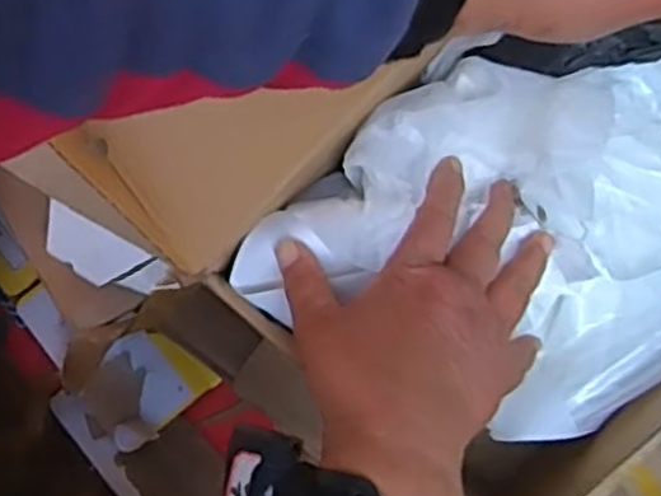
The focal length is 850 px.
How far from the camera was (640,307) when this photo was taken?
482mm

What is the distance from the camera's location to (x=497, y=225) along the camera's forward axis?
446 mm

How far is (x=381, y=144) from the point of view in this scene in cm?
43.4

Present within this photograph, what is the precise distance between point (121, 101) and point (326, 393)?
0.16 meters

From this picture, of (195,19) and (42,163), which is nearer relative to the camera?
(195,19)

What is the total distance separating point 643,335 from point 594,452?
6.6cm

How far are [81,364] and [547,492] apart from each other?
293 mm

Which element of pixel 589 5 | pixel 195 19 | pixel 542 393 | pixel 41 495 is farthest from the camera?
pixel 41 495

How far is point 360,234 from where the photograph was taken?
0.42 metres

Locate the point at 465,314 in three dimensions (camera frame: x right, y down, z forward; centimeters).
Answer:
(6.0, 3.0, 40.0)

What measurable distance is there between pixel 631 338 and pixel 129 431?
1.054ft

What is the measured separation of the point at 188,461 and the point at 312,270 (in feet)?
0.75

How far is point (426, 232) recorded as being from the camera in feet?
1.38

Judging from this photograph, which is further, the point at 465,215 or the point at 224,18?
the point at 465,215

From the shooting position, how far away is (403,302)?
0.40 meters

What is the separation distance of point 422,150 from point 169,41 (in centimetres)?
21.7

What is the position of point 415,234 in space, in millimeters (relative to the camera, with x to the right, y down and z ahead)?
(39, -7, 419)

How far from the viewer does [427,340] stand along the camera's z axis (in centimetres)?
38.5

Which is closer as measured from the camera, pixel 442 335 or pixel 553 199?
pixel 442 335

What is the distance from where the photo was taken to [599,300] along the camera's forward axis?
19.52 inches

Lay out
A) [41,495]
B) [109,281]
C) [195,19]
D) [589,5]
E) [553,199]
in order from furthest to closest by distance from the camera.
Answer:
[41,495] > [109,281] > [553,199] > [589,5] > [195,19]

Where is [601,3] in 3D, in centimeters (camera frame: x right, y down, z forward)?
(10.6, -9.8, 35.4)

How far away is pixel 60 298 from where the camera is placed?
1.813 ft
